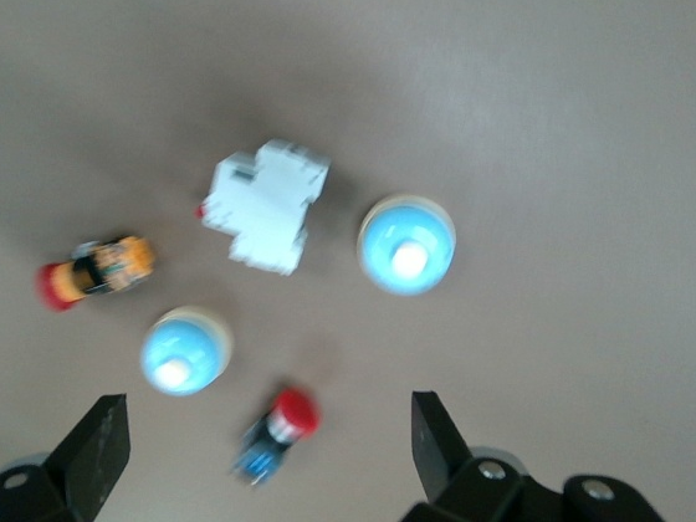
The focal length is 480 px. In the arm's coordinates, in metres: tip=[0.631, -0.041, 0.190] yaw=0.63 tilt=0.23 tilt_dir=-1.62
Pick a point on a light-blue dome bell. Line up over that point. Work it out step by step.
Light-blue dome bell: at (407, 233)
Spot straight below the gripper: (321, 233)
Gap right in the image: about 0.057 m
Gap up in the image: about 0.013 m
Image right, in the arm's axes = (cos(yaw), sin(yaw)) = (cos(0.63), sin(0.63)) = (0.808, 0.589)
Image up, in the arm's axes = (-sin(yaw), cos(yaw)) = (-0.589, 0.808)
Move = gap right * image right + gap up * image up = 0.057 * (0.808, 0.589) + 0.013 * (-0.589, 0.808) = (0.038, 0.044) m
Goal = tip + move = (0.631, -0.041) + (0.038, 0.044) = (0.669, 0.003) m
Length of the move = sqrt(0.038^2 + 0.044^2) = 0.058 m
Lined up already (within 0.02 m)? 0.058 >= 0.02, so no
